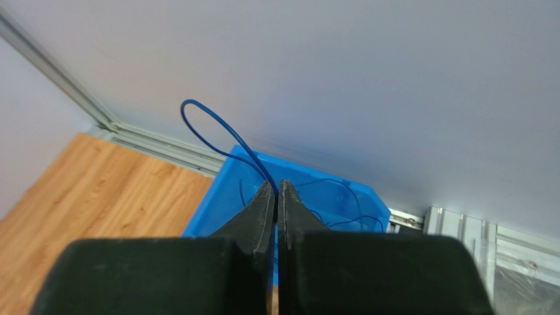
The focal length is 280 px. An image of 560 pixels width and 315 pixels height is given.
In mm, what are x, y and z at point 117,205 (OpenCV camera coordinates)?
(-302, 93, 531)

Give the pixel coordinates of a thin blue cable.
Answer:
(208,119)

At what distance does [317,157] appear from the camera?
1.486 ft

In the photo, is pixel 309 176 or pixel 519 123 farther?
pixel 309 176

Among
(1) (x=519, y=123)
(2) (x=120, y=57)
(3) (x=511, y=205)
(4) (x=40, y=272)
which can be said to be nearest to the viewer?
(1) (x=519, y=123)

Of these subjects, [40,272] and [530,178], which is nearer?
[530,178]

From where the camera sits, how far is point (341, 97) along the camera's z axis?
0.317 meters

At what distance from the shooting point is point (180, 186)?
533mm

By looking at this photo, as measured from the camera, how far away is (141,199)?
0.530 m

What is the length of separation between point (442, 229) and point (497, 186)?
0.112m

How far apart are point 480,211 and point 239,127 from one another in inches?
15.12

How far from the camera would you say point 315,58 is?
28.4 centimetres

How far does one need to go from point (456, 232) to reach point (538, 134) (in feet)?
0.690

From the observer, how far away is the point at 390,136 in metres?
0.341

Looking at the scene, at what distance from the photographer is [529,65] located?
0.210 m

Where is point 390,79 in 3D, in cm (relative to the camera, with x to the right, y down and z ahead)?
(11.0, -7.4, 27.0)

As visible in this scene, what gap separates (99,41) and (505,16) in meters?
0.487

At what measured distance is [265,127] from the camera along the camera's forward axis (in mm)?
438
